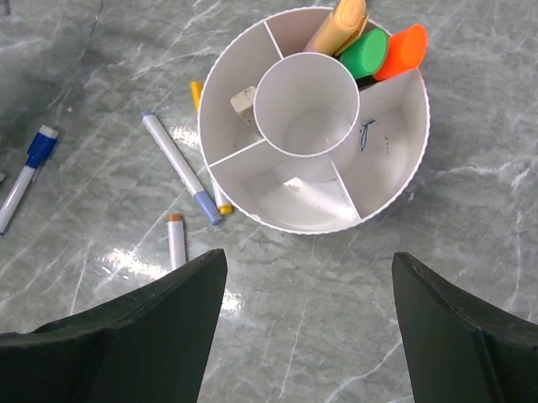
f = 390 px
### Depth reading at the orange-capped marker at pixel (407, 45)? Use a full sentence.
Measured from the camera, the orange-capped marker at pixel (407, 45) is 0.218m away.

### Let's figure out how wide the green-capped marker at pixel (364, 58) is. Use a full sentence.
A grasp on the green-capped marker at pixel (364, 58) requires a jaw opening of about 0.019m.

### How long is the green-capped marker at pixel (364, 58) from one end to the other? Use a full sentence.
At its longest, the green-capped marker at pixel (364, 58) measures roughly 0.028m.

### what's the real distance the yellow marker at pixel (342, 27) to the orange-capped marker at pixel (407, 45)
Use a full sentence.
The 3D distance between the yellow marker at pixel (342, 27) and the orange-capped marker at pixel (407, 45) comes to 0.039m.

